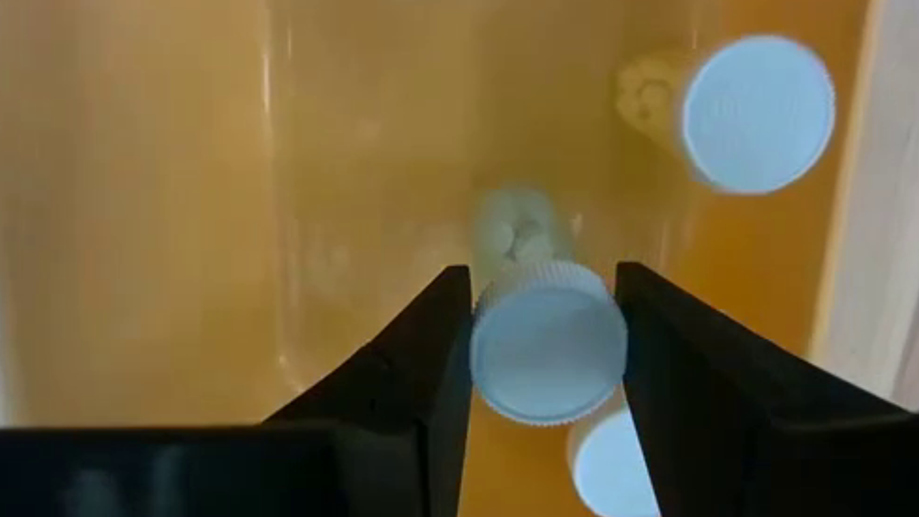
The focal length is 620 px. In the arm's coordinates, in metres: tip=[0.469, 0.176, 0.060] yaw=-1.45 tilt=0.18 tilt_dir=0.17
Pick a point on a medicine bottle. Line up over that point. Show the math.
Medicine bottle: at (546, 351)
Spot straight below the gripper: (557, 295)
Offset right in the picture ≈ -0.002 m
Offset up in the picture ≈ -0.004 m
Picture right, in the arm's axes = (cos(yaw), sin(yaw)) = (cos(-1.45), sin(-1.45)) = (0.121, -0.993)
Picture up, in the arm's axes = (-sin(yaw), cos(yaw)) = (0.993, 0.121)
Move = offset right · picture right + offset up · picture up = -0.002 · (0.121, -0.993) + (-0.004) · (0.993, 0.121) = (-0.004, 0.002) m
New position = tip + move = (0.469, 0.176) + (-0.004, 0.002) = (0.465, 0.178) m
Distance to move = √((-0.004)² + 0.002²) = 0.004 m
Lined up before the move (within 0.02 m)? 0.004 < 0.02, so yes
